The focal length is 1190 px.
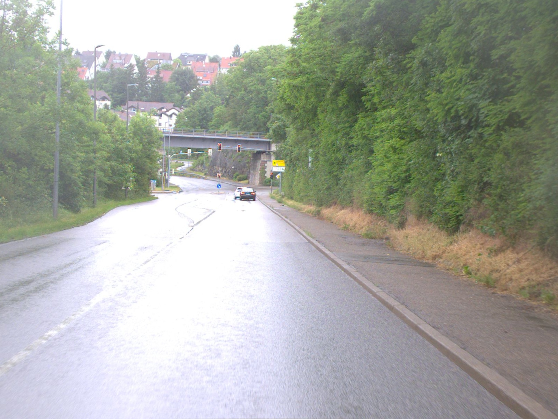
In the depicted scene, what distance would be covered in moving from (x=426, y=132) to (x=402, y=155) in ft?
9.97

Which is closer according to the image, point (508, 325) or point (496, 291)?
point (508, 325)

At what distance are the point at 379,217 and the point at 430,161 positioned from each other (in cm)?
1212

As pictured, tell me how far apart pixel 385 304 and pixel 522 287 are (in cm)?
365

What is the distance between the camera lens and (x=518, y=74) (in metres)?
23.6

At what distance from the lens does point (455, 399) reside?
8934 millimetres

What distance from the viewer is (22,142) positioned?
39.4 m

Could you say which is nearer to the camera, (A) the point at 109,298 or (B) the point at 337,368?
(B) the point at 337,368

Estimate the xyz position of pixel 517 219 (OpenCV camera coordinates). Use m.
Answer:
(4.40, 0.17, 22.17)

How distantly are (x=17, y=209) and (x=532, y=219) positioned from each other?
25.8 metres

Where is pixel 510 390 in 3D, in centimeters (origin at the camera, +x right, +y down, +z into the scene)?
(169, 132, 880)

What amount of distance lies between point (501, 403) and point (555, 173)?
1039 centimetres

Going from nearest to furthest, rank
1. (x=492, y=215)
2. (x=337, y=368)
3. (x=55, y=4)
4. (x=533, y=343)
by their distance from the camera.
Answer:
(x=337, y=368)
(x=533, y=343)
(x=492, y=215)
(x=55, y=4)

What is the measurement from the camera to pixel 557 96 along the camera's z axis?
20574 millimetres

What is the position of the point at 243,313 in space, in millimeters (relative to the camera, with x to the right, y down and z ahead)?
(-436, 1264, 14647)

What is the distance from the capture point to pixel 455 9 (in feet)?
88.0

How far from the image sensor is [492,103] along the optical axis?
23779 millimetres

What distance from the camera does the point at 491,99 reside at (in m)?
23.9

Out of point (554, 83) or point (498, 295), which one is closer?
point (498, 295)

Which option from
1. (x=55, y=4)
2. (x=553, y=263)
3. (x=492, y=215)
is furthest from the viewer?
(x=55, y=4)

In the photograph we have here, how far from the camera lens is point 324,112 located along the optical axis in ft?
248

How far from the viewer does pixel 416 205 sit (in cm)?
3494

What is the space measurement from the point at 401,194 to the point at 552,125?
1936cm
